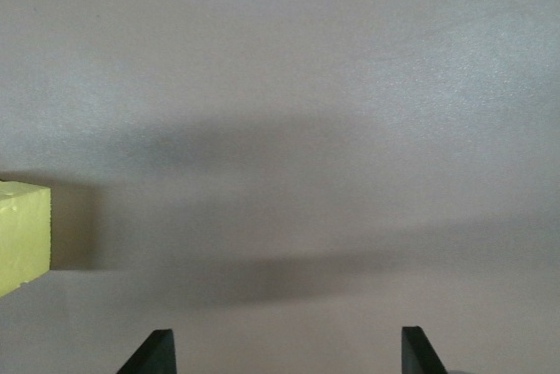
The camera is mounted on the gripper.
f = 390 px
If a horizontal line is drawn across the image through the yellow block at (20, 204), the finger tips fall below it.
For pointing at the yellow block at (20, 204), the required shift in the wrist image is up.
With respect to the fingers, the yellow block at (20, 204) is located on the left.
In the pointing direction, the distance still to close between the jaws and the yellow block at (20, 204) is 70 millimeters.
